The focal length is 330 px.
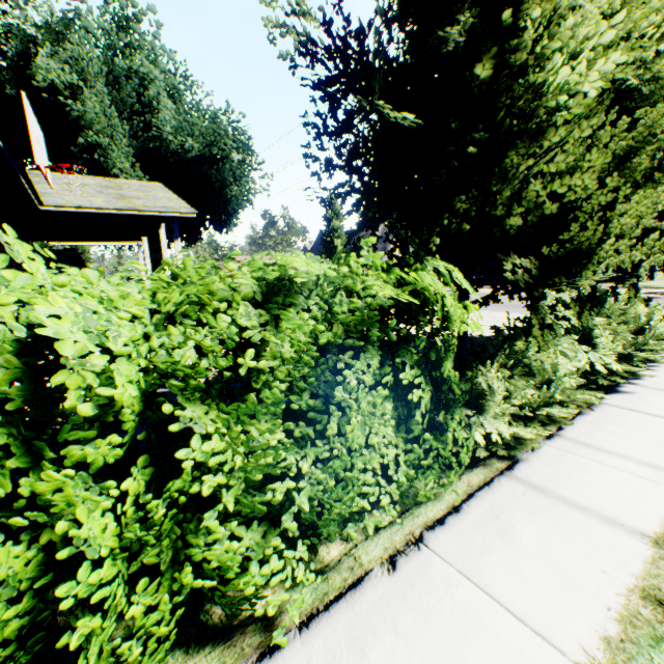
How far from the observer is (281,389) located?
2.02 m

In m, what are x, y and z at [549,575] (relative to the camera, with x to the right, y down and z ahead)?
(1.49, 1.66, 2.27)

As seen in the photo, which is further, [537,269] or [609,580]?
[537,269]

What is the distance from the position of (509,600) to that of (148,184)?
61.1 feet

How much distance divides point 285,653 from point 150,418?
1.54m

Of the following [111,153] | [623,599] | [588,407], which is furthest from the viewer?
[111,153]

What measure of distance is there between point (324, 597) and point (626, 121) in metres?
5.00

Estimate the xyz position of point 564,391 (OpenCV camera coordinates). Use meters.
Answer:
(3.15, 0.81, 4.50)

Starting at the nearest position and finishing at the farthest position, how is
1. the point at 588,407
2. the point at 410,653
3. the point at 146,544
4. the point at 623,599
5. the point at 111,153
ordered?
the point at 146,544, the point at 410,653, the point at 623,599, the point at 588,407, the point at 111,153

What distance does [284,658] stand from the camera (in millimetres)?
1865

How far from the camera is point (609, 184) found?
2.82 metres

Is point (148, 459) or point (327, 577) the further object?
point (327, 577)

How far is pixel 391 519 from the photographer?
2967mm

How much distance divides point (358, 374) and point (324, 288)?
23.7 inches

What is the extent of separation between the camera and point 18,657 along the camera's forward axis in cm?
137

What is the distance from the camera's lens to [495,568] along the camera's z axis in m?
2.35

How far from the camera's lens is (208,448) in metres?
1.72

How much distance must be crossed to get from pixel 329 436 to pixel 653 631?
2133 mm

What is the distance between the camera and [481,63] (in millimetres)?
2668

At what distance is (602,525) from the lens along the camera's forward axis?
8.75 ft

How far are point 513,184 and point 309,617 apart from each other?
3848 mm

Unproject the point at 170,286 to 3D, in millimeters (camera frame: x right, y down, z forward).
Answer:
(-927, -259, 1907)

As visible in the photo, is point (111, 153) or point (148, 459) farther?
point (111, 153)
